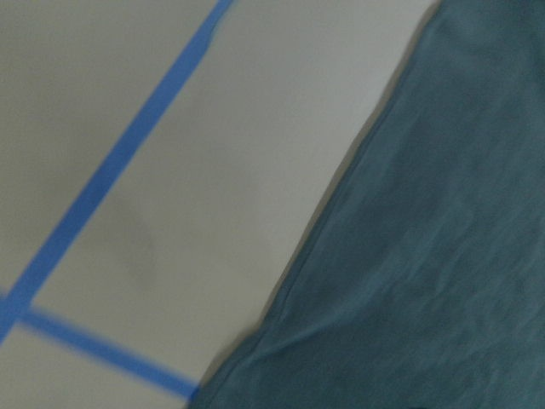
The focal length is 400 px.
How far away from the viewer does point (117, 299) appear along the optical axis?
192mm

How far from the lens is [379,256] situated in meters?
0.231

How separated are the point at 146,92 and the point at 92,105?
25 mm

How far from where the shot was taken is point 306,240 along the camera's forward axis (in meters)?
0.222

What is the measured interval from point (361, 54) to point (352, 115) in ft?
0.117

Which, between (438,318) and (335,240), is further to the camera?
(438,318)

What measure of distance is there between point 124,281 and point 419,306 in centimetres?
17.2

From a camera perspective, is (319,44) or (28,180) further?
(319,44)

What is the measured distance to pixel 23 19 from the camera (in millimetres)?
176

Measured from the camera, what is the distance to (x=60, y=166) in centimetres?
18.2

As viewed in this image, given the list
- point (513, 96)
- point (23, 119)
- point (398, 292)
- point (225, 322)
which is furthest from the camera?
point (513, 96)

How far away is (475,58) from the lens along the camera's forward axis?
10.07 inches

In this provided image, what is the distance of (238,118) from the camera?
0.207 meters

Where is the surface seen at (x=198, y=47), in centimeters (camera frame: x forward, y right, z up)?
(20.0, -3.7, 8.1)

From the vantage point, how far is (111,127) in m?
0.188

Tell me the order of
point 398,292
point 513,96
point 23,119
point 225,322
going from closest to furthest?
point 23,119, point 225,322, point 398,292, point 513,96

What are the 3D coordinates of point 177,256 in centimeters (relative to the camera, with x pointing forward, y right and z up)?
(20.0, -4.8, -2.5)

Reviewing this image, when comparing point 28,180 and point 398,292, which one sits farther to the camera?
point 398,292

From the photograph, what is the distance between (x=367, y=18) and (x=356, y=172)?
0.090 meters

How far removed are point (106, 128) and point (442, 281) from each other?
0.213 metres

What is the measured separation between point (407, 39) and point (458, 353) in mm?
199

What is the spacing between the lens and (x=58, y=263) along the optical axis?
0.183m

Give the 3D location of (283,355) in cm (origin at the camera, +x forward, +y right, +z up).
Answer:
(21.6, 0.6, -8.1)
